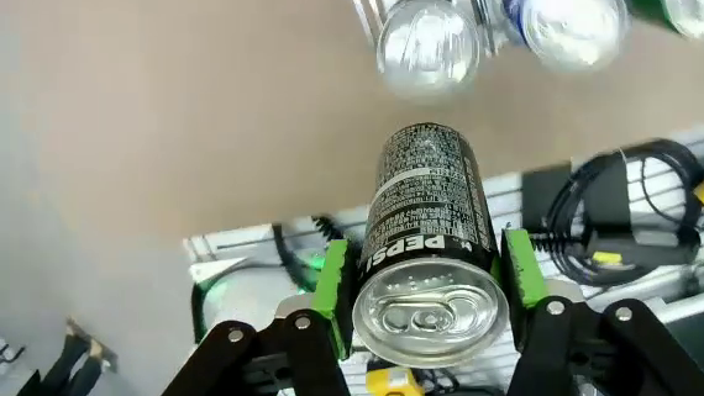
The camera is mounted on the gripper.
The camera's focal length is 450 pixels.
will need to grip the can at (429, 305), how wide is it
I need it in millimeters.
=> 45 mm
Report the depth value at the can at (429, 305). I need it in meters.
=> 0.125 m
